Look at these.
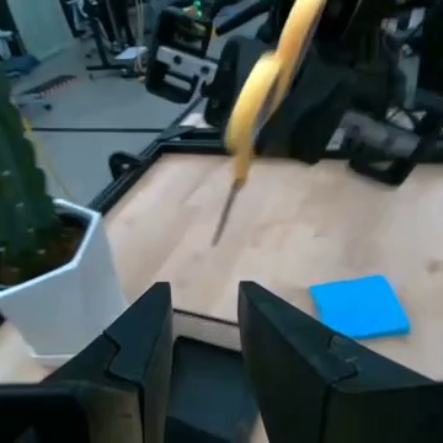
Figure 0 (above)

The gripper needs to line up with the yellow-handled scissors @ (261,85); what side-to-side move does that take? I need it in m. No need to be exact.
Right 0.03 m.
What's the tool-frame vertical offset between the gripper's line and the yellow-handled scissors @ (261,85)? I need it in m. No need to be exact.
Up 0.05 m.
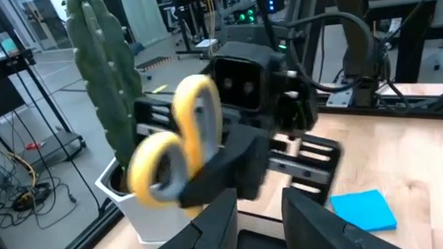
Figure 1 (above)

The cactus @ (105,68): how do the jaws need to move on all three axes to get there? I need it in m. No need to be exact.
Left 0.15 m, up 0.04 m and forward 0.21 m.
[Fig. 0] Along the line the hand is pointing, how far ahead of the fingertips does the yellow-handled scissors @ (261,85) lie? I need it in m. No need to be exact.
About 0.08 m.
